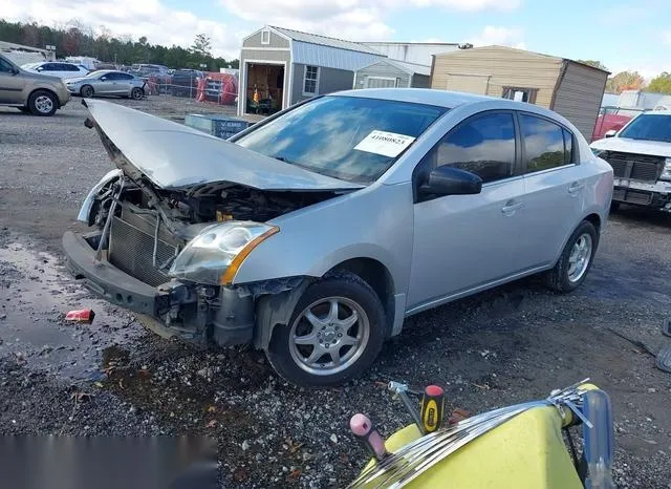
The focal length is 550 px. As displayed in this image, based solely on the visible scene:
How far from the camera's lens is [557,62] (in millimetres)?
18234

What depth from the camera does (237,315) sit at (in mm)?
2855

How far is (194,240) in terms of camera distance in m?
2.90

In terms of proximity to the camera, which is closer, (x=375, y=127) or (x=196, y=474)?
(x=196, y=474)

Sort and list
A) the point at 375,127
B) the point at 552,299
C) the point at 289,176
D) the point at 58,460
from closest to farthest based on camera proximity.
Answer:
1. the point at 58,460
2. the point at 289,176
3. the point at 375,127
4. the point at 552,299

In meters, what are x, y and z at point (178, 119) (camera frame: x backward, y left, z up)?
(-19.06, 5.44, 4.35)

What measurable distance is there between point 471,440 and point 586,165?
4341 mm

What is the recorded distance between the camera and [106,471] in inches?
101

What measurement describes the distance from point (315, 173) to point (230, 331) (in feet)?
3.89

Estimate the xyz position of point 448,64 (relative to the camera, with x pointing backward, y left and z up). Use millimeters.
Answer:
(-21453, -4403, 7024)

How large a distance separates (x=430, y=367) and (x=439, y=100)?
194cm

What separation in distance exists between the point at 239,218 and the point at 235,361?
103cm

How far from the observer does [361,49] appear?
31.0 metres

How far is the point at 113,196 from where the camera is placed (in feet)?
11.9

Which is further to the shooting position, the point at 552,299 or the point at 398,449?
the point at 552,299

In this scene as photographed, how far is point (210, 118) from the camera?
10297mm

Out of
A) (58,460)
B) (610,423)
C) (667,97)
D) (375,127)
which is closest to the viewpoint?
(610,423)

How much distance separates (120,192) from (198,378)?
129 cm

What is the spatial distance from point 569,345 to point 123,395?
3.29m

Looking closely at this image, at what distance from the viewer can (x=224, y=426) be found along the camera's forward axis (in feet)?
9.64

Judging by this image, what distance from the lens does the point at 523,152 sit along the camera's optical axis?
4.40 metres

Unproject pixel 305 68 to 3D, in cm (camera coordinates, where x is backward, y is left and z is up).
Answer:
(-2698, 147, 863)

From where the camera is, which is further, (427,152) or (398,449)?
(427,152)
